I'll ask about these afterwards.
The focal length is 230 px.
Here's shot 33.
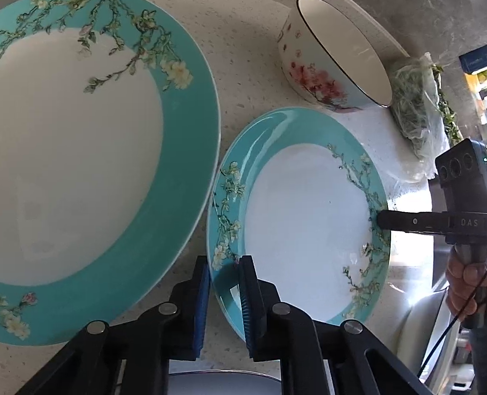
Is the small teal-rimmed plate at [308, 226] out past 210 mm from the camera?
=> No.
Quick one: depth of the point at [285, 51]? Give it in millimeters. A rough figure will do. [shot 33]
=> Seen from the camera, the point at [285, 51] lies at a depth of 160 mm.
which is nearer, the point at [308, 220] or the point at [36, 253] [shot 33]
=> In the comparison between the point at [308, 220] and the point at [36, 253], the closer to the camera is the point at [36, 253].
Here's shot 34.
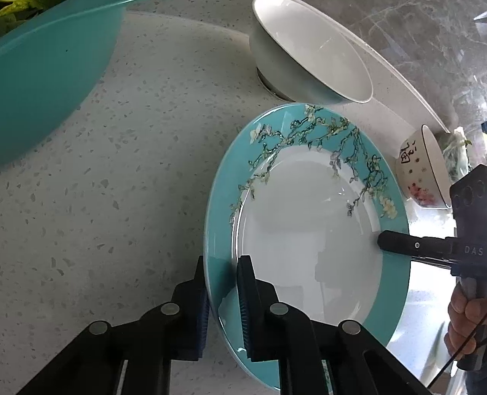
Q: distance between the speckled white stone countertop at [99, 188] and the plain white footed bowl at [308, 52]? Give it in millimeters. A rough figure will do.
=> The distance from the speckled white stone countertop at [99, 188] to the plain white footed bowl at [308, 52] is 199 mm.
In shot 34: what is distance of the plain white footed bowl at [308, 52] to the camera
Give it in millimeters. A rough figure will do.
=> From the lens, the plain white footed bowl at [308, 52] is about 177 mm away.
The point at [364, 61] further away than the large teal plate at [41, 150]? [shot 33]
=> Yes.
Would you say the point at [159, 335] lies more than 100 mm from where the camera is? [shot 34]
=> No.
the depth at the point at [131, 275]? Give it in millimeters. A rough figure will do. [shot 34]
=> Measured from the camera, the point at [131, 275] is 107 mm away.
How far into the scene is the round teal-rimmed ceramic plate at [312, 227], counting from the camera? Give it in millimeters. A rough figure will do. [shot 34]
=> The round teal-rimmed ceramic plate at [312, 227] appears at a camera distance of 166 mm.
